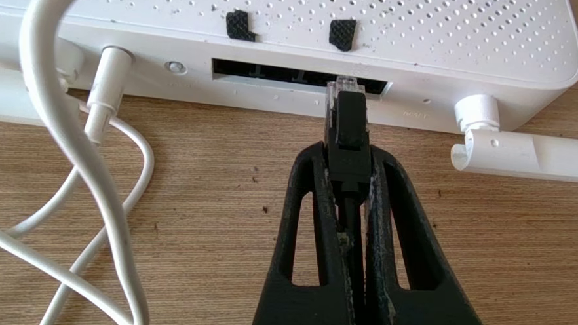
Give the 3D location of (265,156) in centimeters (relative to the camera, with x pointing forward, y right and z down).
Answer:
(14.3, -0.8, -0.2)

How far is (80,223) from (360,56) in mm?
95

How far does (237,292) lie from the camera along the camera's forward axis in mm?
123

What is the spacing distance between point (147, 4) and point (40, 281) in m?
0.081

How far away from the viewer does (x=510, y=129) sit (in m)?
0.152

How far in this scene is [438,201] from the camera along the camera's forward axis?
0.144m

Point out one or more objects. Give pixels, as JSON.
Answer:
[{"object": "ethernet cable", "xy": [347, 133]}]

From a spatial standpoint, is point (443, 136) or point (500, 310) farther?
point (443, 136)

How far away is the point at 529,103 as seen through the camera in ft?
0.437

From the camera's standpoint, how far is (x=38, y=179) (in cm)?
13.3

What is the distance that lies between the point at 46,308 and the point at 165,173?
4.9 cm

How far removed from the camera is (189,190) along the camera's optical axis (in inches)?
5.33

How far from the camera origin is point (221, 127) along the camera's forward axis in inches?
5.74

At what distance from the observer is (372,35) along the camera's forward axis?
122mm

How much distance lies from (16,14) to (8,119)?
0.027 meters

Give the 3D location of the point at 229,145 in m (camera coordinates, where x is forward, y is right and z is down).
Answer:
(0.143, -0.020, -0.006)
